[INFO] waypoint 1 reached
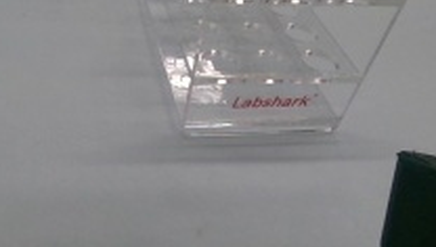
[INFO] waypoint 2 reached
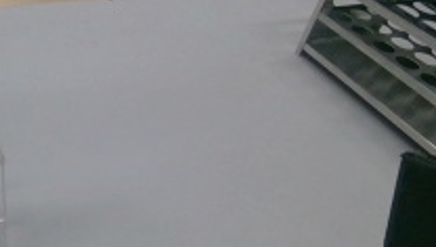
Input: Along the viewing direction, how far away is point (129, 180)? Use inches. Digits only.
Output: 10.1
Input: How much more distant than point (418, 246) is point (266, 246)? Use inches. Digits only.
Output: 6.3
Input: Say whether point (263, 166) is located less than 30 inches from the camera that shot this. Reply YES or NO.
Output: YES
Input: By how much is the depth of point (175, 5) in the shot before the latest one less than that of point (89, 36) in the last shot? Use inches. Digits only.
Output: 2.2
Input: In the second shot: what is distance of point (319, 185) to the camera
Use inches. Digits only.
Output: 12.1
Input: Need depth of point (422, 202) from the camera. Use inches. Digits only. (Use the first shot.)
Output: 3.7
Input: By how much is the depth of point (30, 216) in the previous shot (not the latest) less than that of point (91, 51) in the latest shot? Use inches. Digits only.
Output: 7.3
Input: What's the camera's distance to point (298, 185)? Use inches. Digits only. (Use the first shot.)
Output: 8.1
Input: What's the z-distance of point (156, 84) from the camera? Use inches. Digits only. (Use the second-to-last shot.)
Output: 9.5
